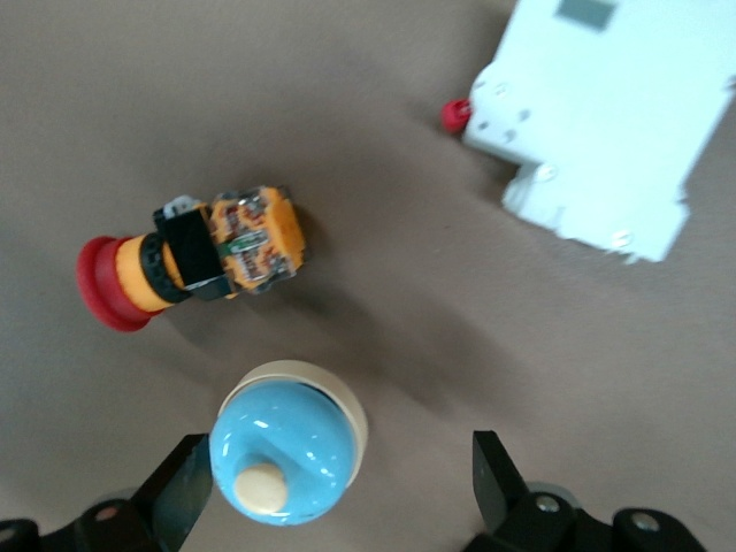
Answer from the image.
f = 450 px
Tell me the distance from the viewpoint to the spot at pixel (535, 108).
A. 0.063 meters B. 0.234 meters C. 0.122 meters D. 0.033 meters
C.
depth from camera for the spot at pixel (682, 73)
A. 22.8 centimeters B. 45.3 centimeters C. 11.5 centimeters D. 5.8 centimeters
C.
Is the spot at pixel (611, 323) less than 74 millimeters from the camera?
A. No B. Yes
A.
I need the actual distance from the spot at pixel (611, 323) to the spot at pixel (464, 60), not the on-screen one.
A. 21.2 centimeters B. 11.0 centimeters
B.
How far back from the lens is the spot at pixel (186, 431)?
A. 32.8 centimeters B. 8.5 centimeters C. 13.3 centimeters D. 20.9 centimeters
D.
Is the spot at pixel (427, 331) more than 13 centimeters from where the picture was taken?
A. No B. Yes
B.
